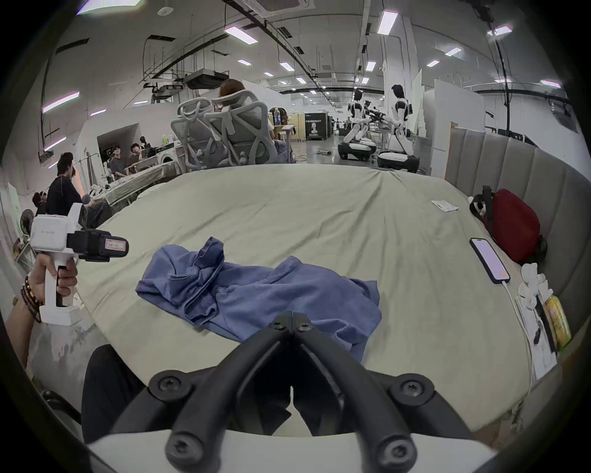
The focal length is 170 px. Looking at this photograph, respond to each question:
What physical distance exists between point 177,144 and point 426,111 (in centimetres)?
427.2

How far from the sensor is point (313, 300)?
18.7 centimetres

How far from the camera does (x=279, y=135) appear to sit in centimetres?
148.0

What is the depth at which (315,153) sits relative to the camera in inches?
161.10

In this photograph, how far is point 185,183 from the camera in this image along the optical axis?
93.3cm

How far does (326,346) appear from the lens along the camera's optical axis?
0.070 metres

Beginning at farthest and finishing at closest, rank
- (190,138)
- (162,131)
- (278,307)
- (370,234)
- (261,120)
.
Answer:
(162,131), (190,138), (261,120), (370,234), (278,307)

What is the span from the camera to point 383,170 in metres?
0.885

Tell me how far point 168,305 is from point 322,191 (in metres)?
0.568

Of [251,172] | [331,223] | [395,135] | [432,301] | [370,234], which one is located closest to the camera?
[432,301]

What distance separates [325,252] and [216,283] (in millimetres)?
208

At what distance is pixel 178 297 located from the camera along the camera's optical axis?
0.227 meters

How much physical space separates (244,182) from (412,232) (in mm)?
705

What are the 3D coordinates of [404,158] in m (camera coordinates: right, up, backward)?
(1.706, 1.237, -2.237)

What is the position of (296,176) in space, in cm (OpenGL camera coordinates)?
(0.4, 27.9, -78.3)

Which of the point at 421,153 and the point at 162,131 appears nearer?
the point at 421,153

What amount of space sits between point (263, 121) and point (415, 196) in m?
1.060

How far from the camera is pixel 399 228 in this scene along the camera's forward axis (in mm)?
395

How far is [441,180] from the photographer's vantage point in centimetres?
75.0

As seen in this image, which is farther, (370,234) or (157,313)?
(370,234)

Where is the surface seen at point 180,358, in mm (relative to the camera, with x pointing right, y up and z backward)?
(-156, -165, -166)

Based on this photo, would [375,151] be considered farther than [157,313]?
Yes

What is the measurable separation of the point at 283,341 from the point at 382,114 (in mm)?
3048
